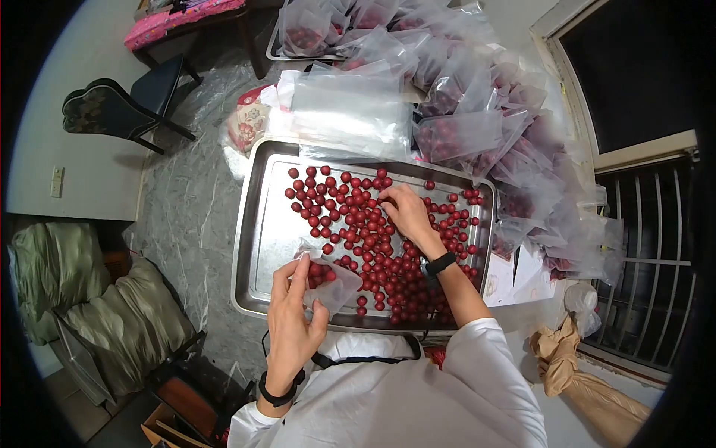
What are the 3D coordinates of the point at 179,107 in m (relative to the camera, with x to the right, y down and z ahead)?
(-1.311, -0.836, 1.154)

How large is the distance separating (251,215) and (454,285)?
0.434 m

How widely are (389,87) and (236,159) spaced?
25.51 inches

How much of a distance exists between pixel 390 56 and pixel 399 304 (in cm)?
55.8

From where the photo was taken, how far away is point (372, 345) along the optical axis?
0.412m

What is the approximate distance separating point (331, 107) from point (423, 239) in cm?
33.8

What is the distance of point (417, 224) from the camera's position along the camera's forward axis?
1.331ft

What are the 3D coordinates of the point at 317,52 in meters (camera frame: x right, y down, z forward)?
(-0.099, -0.416, 0.449)

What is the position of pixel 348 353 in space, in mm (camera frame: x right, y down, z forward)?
(-17, 257, 396)

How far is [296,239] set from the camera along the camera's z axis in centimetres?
49.3

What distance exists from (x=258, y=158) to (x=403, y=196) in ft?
1.038

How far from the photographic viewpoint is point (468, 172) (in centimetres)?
48.2

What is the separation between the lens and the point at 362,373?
0.307 m

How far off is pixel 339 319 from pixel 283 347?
1.057ft

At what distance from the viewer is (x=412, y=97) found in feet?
1.746

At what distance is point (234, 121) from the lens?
0.728 m

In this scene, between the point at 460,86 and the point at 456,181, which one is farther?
the point at 456,181

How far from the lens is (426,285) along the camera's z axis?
1.608 ft

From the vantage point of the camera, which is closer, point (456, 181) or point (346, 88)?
point (346, 88)

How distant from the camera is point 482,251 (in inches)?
20.63
